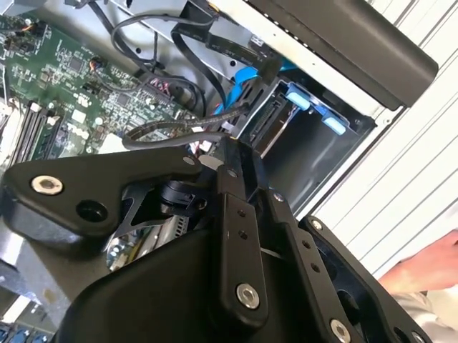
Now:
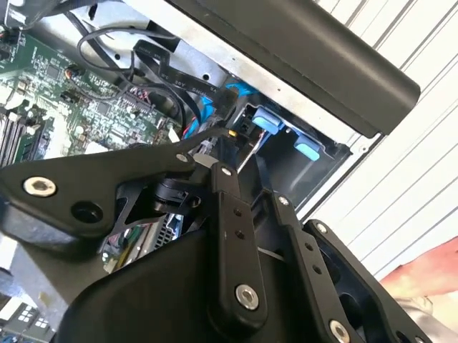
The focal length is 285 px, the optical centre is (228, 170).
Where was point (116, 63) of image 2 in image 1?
[138, 56]
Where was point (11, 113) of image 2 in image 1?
[33, 104]
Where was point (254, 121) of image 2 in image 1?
[287, 96]
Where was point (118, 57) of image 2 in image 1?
[139, 51]
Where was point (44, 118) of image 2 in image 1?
[64, 109]
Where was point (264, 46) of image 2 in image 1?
[303, 24]
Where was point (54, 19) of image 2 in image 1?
[81, 13]
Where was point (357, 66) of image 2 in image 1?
[383, 43]
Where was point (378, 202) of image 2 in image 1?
[383, 194]
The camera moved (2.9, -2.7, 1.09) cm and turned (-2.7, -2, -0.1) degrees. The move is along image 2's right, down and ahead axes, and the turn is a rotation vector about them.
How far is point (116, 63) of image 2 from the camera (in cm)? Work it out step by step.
In image 1: (138, 56)
Lens distortion: small
Without the rotation = (138, 56) rotated by (2.7, 2, 0.1) degrees = (147, 41)
Disparity in x = 147 - 116 = 31 px
Pixels from centre = 147 - 228 = -81 px
Depth = (focal length · move right - pixels from centre · move ahead) / disparity = (285 · 2.9 - (-81) · 1.09) / 31 = (826.5 - (-88.29)) / 31 = 914.79 / 31 = 29.5 cm
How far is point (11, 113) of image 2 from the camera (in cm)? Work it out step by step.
In image 1: (33, 104)
Lens distortion: small
Without the rotation = (33, 104) rotated by (2.7, 2, 0.1) degrees = (45, 91)
Disparity in x = 45 - 11 = 34 px
Pixels from centre = 45 - 228 = -183 px
Depth = (focal length · move right - pixels from centre · move ahead) / disparity = (285 · 2.9 - (-183) · 1.09) / 34 = (826.5 - (-199.47)) / 34 = 1025.97 / 34 = 30.2 cm
